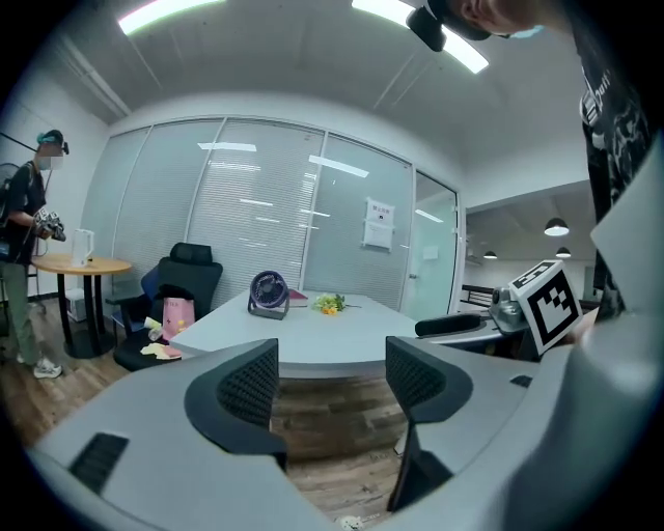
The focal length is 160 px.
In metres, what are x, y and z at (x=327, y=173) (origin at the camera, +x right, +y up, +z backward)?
(-0.051, 0.903, -1.423)

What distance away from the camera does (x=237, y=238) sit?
1.23m

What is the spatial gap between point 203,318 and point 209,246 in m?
0.92

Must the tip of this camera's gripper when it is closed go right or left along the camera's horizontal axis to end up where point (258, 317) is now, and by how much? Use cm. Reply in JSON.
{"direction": "left", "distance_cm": 31.4}

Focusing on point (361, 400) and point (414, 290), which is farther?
point (414, 290)

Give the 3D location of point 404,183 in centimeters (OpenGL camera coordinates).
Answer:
(85.4, 98.0, -165.8)

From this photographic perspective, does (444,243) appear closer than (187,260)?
No

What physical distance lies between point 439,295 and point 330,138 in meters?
2.42

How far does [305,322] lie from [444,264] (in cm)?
217.3

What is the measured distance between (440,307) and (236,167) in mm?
3002

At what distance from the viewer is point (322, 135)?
1395mm

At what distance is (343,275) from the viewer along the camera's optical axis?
1.49 meters

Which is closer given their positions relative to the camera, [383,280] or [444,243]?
[383,280]

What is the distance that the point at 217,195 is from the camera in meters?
1.17

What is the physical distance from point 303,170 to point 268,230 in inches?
26.45

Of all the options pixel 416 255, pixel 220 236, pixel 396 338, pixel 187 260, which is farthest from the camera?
pixel 416 255

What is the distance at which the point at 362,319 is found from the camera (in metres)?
0.77

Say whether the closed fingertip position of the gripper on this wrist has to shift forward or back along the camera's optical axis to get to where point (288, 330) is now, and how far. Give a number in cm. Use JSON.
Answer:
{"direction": "forward", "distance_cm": 43.2}

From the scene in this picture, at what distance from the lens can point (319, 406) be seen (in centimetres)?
91.3

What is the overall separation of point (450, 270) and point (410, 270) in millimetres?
923

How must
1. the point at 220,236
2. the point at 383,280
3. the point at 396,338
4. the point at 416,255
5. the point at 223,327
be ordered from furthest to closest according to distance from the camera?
the point at 416,255
the point at 383,280
the point at 220,236
the point at 223,327
the point at 396,338

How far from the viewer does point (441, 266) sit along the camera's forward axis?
195.0cm

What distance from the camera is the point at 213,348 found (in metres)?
0.32

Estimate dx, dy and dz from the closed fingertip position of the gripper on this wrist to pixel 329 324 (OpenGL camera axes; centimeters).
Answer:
(-2.2, -20.7, -55.3)

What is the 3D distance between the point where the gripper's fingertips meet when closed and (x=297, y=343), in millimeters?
415

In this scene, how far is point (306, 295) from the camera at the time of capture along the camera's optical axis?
119.5 cm

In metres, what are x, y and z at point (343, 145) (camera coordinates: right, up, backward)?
(0.123, 1.293, -1.459)
